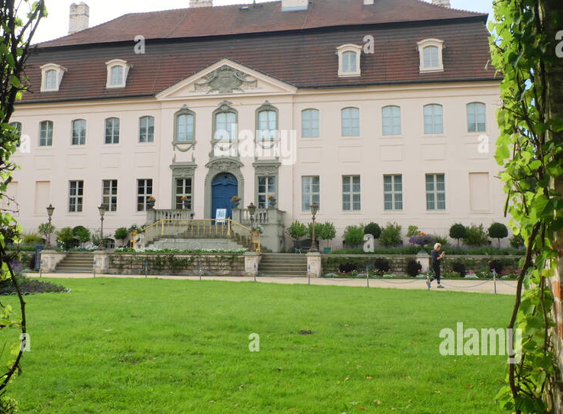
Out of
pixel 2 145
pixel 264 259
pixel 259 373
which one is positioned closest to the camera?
pixel 2 145

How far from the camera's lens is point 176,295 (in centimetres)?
1275

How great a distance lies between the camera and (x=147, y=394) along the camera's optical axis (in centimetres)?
486

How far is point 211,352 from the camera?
6590 millimetres

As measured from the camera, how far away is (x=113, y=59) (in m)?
30.4

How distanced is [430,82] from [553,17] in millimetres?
24969

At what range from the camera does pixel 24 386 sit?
4.97 metres

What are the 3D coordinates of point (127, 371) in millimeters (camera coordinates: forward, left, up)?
(5629, 1567, -1669)

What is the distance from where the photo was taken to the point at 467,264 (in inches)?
857

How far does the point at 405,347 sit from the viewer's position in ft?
23.8

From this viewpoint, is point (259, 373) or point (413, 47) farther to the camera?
point (413, 47)

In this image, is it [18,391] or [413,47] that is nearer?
[18,391]

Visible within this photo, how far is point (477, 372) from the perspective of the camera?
5992 millimetres

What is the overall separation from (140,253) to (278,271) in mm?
5477

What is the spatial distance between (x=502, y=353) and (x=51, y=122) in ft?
92.6

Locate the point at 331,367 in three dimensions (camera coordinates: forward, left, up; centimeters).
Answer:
(611, -54, -173)

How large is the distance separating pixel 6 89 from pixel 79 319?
6274 mm

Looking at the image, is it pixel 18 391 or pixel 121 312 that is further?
pixel 121 312

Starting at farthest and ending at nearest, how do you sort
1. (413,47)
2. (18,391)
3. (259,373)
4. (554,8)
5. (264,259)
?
(413,47) > (264,259) > (259,373) > (18,391) > (554,8)

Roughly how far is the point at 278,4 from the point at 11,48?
31025mm

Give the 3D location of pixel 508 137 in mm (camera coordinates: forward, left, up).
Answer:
(2941, -1186, 366)

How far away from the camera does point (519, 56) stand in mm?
2726

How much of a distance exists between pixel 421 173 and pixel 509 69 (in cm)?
2431
